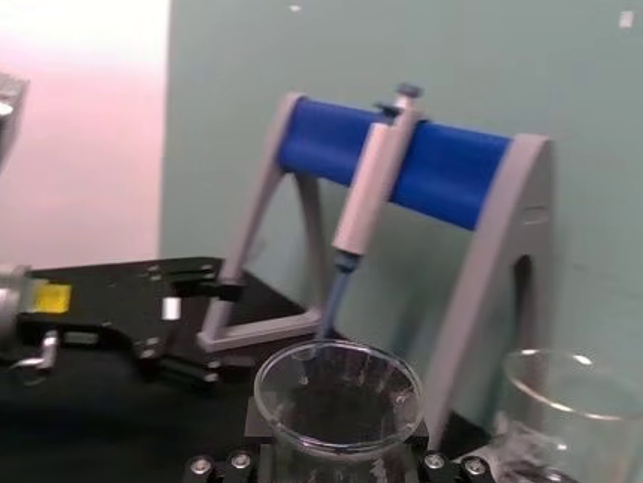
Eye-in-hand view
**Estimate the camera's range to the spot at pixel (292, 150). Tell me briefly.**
Roughly 57.2 cm from the viewpoint.

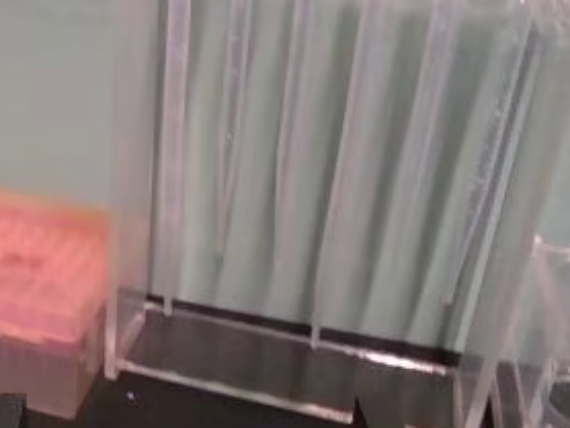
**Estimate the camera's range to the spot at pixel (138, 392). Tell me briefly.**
Roughly 34.8 cm from the viewpoint.

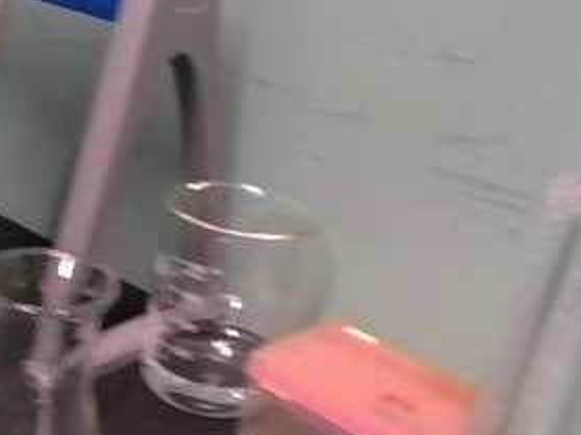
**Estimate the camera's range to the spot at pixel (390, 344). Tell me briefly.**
Roughly 50.1 cm from the viewpoint.

